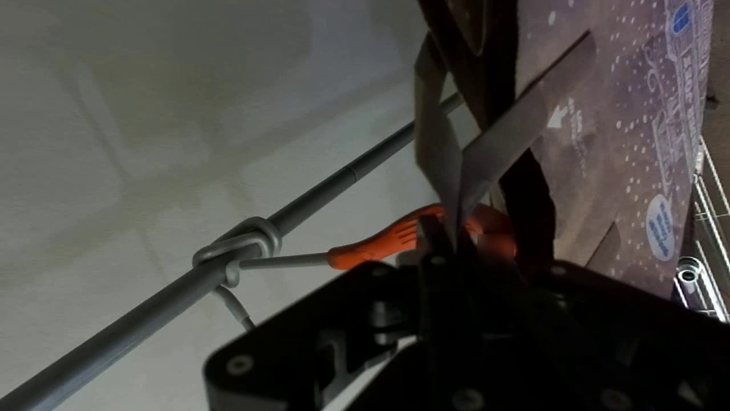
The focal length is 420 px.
real distance the spot at pixel [63, 100] to the spot at pixel [20, 338]:
25 centimeters
camera proximity the spot at pixel [403, 249] vs the spot at pixel [20, 338]:
the spot at pixel [403, 249]
farther from lens, the spot at pixel [146, 311] or the spot at pixel [63, 100]:
the spot at pixel [63, 100]
closest to lens, the spot at pixel [153, 260] or the spot at pixel [281, 168]:
the spot at pixel [153, 260]
distance from camera to the spot at pixel [370, 36]:
88 centimeters
